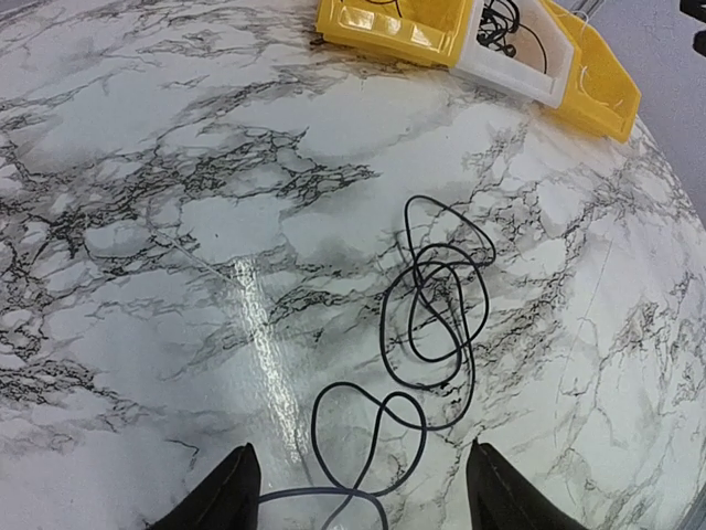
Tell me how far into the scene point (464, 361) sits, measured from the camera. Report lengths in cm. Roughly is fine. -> About 21 cm.
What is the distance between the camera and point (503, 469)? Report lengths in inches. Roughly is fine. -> Close to 3 in.
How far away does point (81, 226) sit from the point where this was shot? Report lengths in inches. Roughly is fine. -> Maybe 7 in.
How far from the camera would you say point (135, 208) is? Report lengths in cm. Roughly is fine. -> 18 cm from the camera.
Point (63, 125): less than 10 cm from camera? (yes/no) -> No.
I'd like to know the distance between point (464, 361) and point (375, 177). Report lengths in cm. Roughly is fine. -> I get 13 cm.
